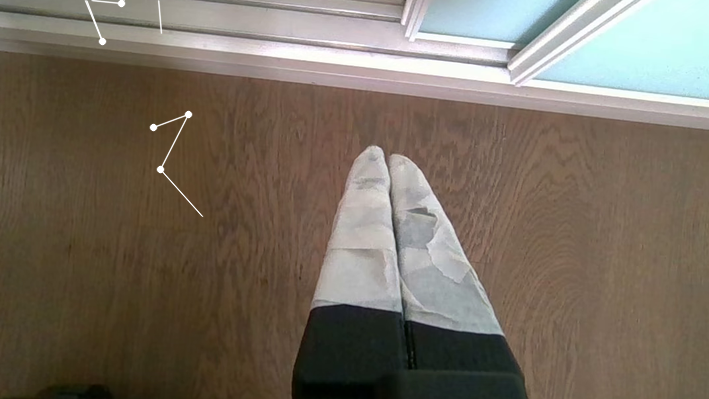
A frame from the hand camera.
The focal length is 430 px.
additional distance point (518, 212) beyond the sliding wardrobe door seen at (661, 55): 212 millimetres
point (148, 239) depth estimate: 593 millimetres
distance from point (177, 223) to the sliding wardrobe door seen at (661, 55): 607 millimetres
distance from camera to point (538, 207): 627 millimetres
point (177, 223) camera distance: 595 millimetres
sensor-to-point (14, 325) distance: 585 millimetres
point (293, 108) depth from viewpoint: 601 millimetres
